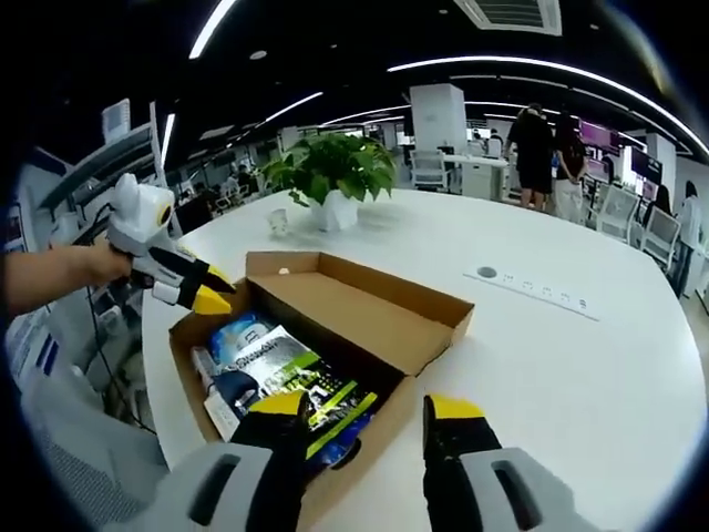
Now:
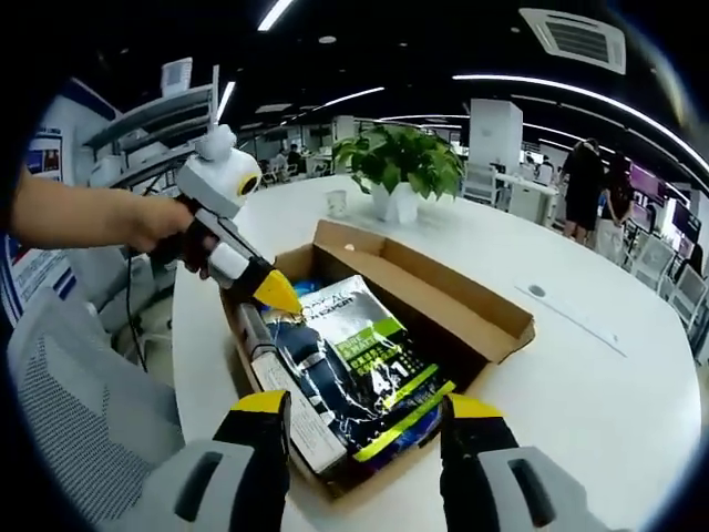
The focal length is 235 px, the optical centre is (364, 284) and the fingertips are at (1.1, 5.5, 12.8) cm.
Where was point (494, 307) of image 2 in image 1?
[432, 303]
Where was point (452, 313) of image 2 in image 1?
[384, 321]
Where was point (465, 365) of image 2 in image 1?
[385, 378]
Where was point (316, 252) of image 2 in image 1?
[250, 284]
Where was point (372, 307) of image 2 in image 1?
[293, 346]
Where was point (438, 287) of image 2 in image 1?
[375, 294]
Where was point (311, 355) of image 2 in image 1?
[246, 391]
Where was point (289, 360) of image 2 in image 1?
[230, 398]
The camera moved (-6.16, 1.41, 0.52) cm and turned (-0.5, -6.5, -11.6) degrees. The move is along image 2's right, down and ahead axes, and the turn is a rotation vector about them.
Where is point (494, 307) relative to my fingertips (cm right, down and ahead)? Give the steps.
In image 1: (432, 303)
Lens distortion: too large to triangulate
Estimated depth: about 29.5 cm
Right of the camera: about 18.4 cm
Down from the camera: about 3.2 cm
From the fingertips = (right, down, depth) - fingertips = (18.4, 3.2, 29.5) - (1.1, 5.5, 12.8) = (17.3, -2.3, 16.7) cm
Between the fingers? no
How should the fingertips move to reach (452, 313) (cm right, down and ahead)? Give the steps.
In image 1: (384, 321)
Lens distortion: too large to triangulate
Estimated depth: about 27.6 cm
Right of the camera: about 11.0 cm
Down from the camera: about 3.5 cm
From the fingertips = (right, down, depth) - fingertips = (11.0, 3.5, 27.6) - (1.1, 5.5, 12.8) = (9.9, -2.0, 14.8) cm
Between the fingers? no
